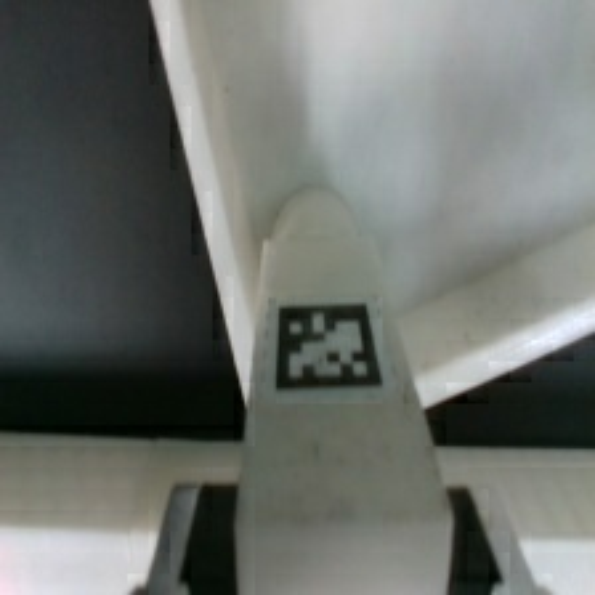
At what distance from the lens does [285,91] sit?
13.5 cm

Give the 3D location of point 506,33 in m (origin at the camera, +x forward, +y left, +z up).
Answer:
(0.133, -0.064, 0.046)

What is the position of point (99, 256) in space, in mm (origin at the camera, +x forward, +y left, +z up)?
(148, 71, 7)

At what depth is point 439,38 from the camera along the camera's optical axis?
13.2 centimetres

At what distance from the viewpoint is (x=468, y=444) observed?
16.9 centimetres

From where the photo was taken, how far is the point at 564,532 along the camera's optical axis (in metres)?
0.148

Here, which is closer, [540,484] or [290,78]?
[290,78]

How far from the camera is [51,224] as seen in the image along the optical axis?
0.477 feet

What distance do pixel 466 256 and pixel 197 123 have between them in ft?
0.313

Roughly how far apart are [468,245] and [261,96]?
0.077 meters

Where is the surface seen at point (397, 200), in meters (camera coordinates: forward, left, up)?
(0.144, -0.033, 0.018)

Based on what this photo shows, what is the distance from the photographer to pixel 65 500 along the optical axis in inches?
5.89

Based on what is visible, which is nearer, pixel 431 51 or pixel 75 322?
pixel 431 51

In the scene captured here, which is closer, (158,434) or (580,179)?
(580,179)

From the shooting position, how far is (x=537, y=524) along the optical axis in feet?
0.491

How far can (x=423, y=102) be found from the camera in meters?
0.137

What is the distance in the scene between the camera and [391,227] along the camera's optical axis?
0.146 meters

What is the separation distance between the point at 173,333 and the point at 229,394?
0.97 inches

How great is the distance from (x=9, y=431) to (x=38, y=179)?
62 millimetres

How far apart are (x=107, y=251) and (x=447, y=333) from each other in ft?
0.386

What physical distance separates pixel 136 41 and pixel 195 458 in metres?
0.085
